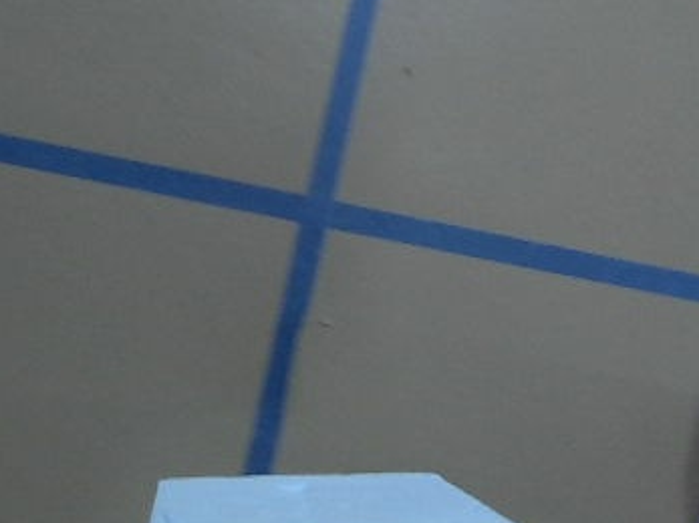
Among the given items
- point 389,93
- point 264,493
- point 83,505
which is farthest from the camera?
point 389,93

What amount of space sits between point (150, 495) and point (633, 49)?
0.236m

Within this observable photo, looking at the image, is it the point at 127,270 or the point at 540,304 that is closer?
the point at 127,270

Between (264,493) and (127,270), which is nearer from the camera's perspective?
(264,493)

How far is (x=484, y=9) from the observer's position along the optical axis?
342 mm

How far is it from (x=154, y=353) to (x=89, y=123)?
0.270ft

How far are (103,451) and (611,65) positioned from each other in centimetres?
22.8

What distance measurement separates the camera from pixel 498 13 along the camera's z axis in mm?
343

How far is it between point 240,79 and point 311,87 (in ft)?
0.083

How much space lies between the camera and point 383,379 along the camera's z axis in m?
0.329

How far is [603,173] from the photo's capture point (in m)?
0.348

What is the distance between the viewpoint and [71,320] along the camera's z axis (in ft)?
1.012

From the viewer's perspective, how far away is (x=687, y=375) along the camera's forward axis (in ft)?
1.152

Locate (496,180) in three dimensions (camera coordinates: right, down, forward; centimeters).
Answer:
(5.2, -2.9, 34.0)

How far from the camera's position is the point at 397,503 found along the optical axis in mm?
167

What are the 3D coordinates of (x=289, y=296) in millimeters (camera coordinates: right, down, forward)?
(-21, 12, 323)

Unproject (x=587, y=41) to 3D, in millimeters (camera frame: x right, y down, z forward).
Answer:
(87, -81, 349)

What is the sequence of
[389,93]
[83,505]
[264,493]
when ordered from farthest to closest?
[389,93] > [83,505] > [264,493]

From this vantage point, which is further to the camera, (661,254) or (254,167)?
(661,254)

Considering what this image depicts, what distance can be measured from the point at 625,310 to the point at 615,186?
0.148ft

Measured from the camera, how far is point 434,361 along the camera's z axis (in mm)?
333

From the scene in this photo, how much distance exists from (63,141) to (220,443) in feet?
0.383

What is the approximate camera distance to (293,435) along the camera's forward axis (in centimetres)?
32.2
